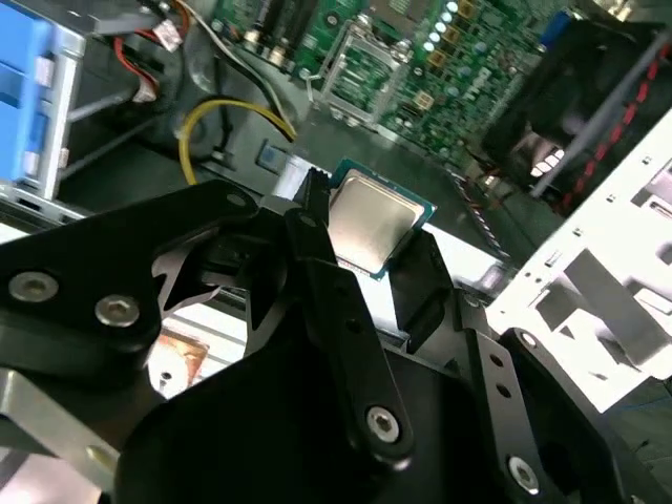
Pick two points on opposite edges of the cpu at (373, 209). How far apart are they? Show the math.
True span ≈ 3.5 cm
Endpoints: (346, 260), (390, 180)
Apparent span = √((390 - 346)² + (260 - 180)²) = 91 px
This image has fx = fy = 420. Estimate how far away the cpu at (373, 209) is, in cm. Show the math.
Depth = focal length · true span / apparent span = 420 · 3.5 / 91 = 16.2 cm
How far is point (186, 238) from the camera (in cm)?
9.0
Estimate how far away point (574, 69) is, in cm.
24.4
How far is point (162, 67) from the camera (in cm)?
32.6
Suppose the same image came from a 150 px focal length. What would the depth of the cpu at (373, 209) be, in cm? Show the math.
Depth = focal length · true span / apparent span = 150 · 3.5 / 91 = 5.8 cm
